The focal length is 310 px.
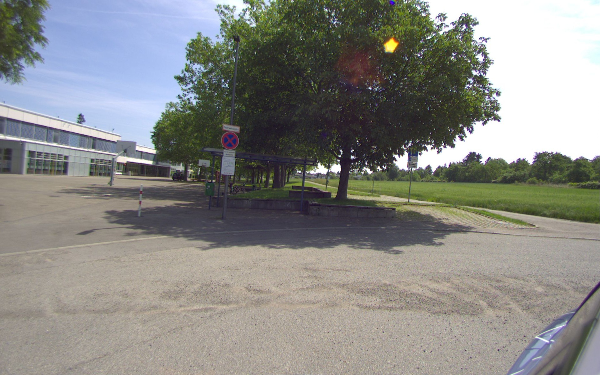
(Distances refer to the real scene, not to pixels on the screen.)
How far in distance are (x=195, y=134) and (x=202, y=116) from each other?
177cm

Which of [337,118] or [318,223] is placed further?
[337,118]

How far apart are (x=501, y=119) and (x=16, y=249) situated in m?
16.2

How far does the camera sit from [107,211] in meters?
10.8

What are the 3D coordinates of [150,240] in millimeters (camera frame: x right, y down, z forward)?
(-3478, 1293, 7411)

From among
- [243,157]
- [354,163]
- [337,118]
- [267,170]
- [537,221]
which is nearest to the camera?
[337,118]

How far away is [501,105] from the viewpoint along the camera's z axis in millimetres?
12891

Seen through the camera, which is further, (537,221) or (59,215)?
(537,221)

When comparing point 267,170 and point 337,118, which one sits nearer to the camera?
point 337,118

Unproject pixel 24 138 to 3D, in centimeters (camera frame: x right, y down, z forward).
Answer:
(-3570, -572, 4082)

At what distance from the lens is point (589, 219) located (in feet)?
49.3

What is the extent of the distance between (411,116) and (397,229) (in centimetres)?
390

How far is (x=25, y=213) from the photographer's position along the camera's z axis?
933cm

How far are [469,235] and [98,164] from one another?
176ft

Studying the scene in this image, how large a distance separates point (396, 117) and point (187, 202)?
37.6ft

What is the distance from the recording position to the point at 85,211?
422 inches

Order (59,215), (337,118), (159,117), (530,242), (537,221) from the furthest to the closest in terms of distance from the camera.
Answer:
1. (159,117)
2. (537,221)
3. (337,118)
4. (59,215)
5. (530,242)

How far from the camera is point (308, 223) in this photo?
423 inches

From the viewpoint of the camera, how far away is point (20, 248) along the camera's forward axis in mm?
5922

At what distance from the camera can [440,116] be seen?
10492mm

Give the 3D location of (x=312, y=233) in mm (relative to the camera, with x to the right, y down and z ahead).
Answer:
(477, 1392, 9101)

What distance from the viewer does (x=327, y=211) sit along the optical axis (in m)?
12.9

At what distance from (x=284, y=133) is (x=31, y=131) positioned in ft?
149
